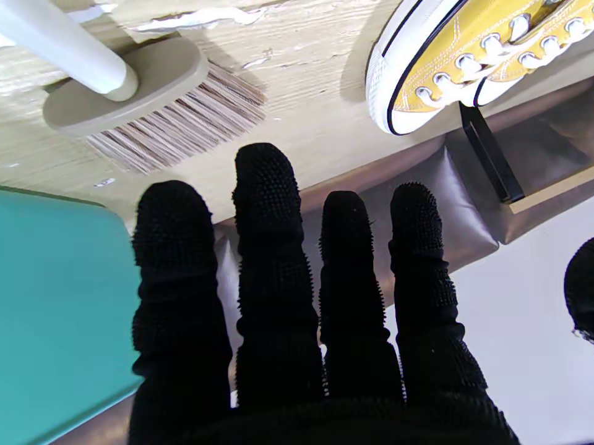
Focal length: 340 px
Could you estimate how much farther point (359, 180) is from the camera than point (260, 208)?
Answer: 44.7 cm.
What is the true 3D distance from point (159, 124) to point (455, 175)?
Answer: 49.7 cm.
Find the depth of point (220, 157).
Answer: 30.6 cm.
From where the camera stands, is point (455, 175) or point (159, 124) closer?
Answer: Point (159, 124).
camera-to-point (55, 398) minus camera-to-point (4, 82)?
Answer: 2.6 cm.
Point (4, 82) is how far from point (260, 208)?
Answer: 13.8 cm.
